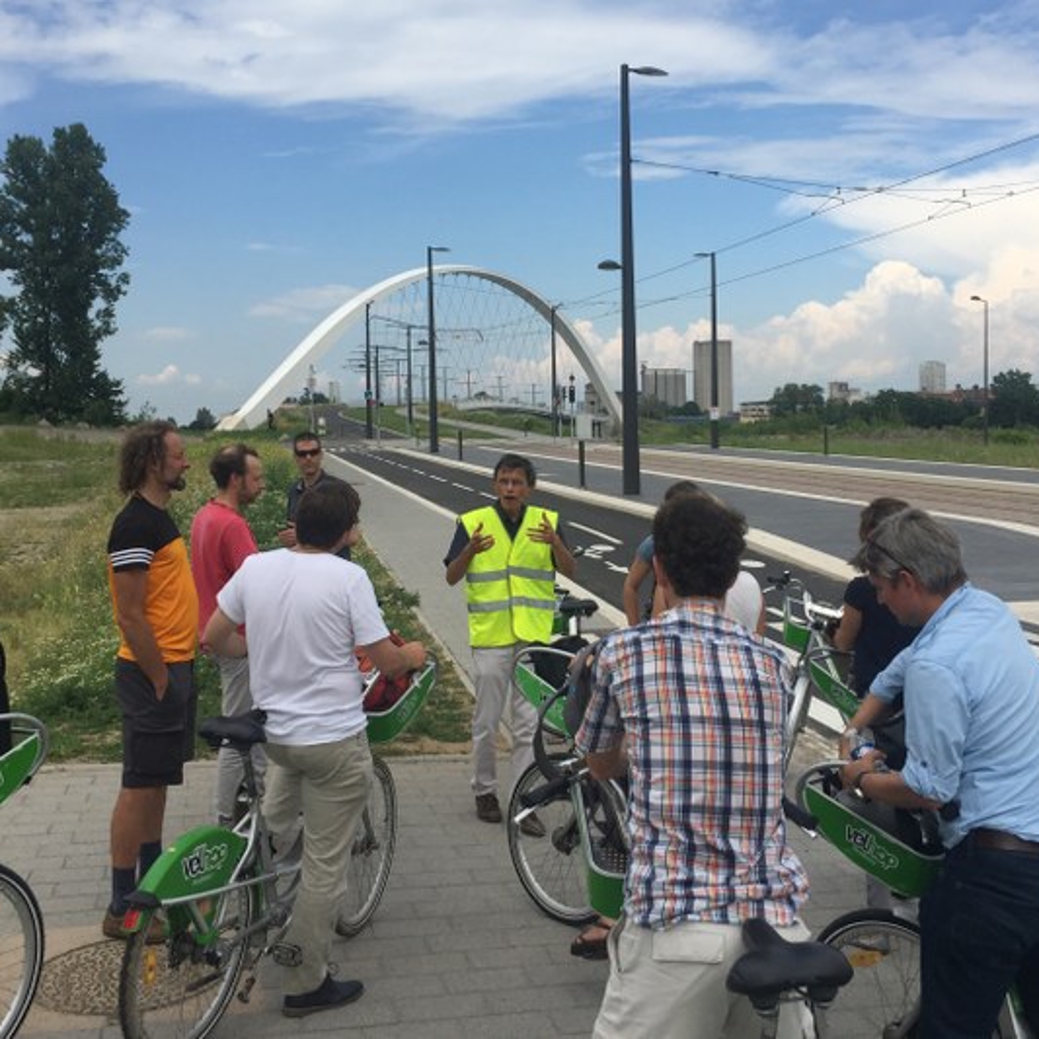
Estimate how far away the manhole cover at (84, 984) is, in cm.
457.4
